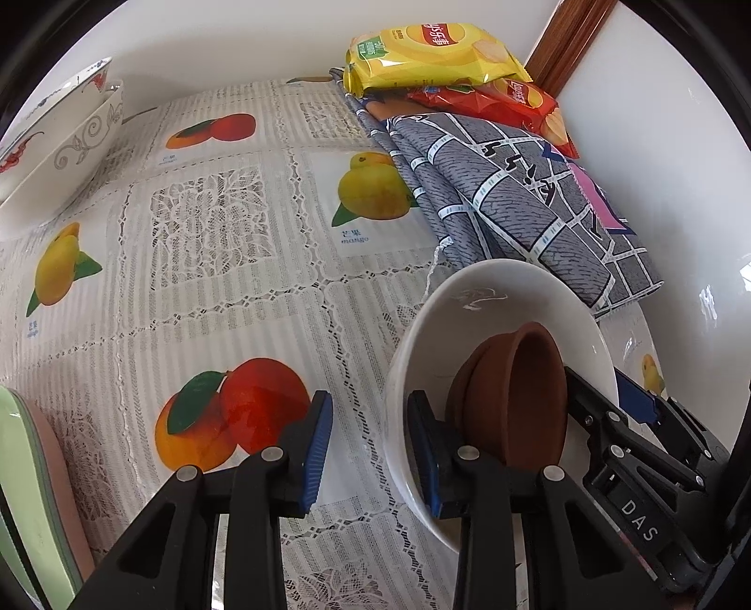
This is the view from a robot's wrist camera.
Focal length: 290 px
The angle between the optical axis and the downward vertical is 28°.
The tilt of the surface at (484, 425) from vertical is 12°.
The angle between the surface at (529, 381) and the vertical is 50°.
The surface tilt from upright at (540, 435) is 66°.
